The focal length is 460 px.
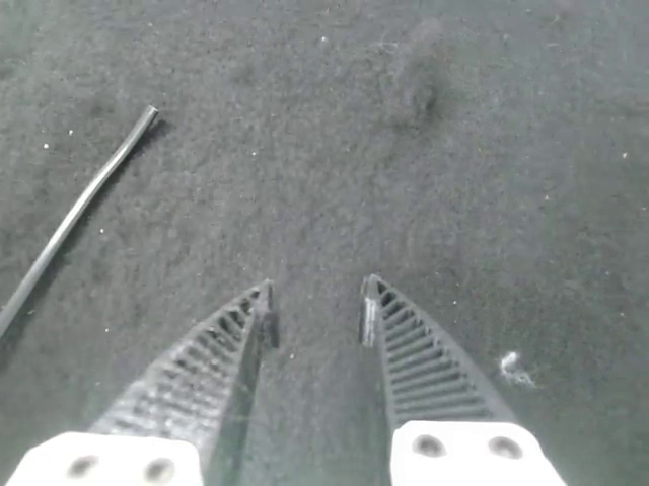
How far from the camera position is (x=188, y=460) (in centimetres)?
7.3

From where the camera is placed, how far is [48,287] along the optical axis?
17.2 centimetres

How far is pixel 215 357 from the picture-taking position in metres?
0.10

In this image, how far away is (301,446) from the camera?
0.500 feet

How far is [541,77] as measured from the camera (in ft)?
0.59

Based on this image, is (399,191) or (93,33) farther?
(93,33)

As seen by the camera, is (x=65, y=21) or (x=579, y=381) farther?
(x=65, y=21)

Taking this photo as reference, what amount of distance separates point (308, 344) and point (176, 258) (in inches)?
2.30

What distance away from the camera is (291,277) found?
6.56 inches

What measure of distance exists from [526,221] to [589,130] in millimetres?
44

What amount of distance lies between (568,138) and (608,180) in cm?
2.1

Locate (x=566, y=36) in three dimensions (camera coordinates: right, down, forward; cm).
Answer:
(9.8, -8.0, 18.4)

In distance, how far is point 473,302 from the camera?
160mm

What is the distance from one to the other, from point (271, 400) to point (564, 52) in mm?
173

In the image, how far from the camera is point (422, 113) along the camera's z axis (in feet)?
0.59

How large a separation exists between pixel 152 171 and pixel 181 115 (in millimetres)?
26

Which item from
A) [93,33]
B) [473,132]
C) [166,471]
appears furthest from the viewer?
[93,33]

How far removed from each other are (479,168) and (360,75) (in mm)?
60

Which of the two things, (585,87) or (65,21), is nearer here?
(585,87)

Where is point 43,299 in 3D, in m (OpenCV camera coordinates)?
(-0.102, 0.023, 0.171)

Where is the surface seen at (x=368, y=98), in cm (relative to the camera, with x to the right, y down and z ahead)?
(2.0, -5.5, 18.3)

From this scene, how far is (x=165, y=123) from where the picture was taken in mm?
186

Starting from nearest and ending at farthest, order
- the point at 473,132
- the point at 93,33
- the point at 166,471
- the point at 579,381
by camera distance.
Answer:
the point at 166,471 < the point at 579,381 < the point at 473,132 < the point at 93,33
